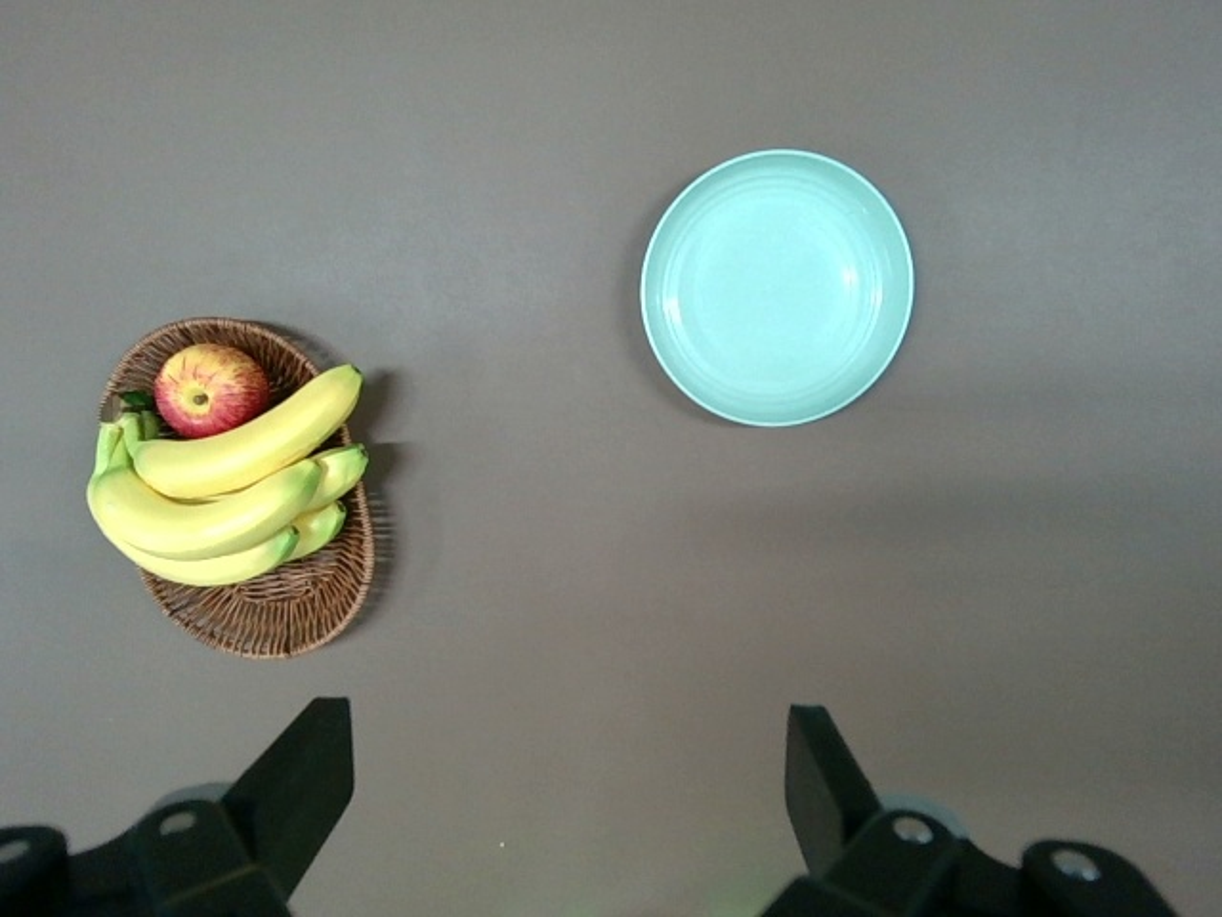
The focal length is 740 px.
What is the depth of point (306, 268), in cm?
58.1
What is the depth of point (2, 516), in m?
0.633
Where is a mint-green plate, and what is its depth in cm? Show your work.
Position in the image: (778, 262)
Edge pixels: (778, 149), (778, 425)
Size in pixels = 425 - 149 = 276 px
Physical size ≈ 19.9 cm
Depth = focal length × physical size / size in pixels = 740 × 19.9 / 276 = 53.4 cm
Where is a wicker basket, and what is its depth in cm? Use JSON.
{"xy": [291, 610], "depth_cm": 62.2}
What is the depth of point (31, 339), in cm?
60.2
